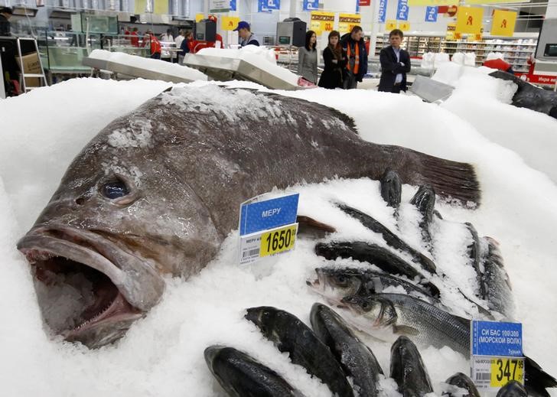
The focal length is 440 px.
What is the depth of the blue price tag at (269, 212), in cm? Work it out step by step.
Edges: (239, 220), (297, 206)
Real size ≈ 19.4 cm
Size in pixels = √((297 - 239)² + (220 - 206)²) = 60 px
Distance from the camera = focal length × real size / size in pixels = 440 × 19.4 / 60 = 142.3 cm
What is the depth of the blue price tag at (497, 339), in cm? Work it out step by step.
Edges: (470, 338), (522, 339)
Real size ≈ 14.2 cm
Size in pixels = √((522 - 470)² + (339 - 338)²) = 52 px
Distance from the camera = focal length × real size / size in pixels = 440 × 14.2 / 52 = 120.2 cm
